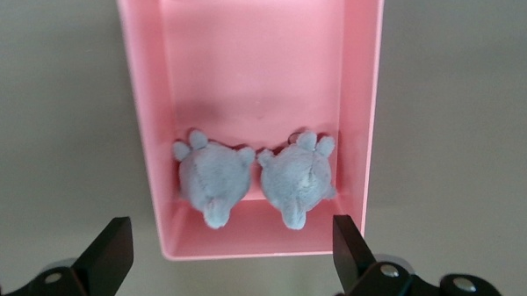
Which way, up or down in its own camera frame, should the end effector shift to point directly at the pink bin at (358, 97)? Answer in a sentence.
Judging by the wrist camera, the tool tip reaches alignment with the pink bin by moving up.
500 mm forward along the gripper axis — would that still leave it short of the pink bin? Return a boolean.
False
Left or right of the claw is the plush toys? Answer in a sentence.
Relative to the gripper, the plush toys are on the right.
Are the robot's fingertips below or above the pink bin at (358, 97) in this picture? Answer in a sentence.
In the picture, the robot's fingertips are below the pink bin at (358, 97).
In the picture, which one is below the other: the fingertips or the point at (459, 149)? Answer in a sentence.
The fingertips appear below the point at (459, 149) in the picture.
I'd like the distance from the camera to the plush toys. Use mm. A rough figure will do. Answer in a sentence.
The plush toys have a depth from the camera of 413 mm.
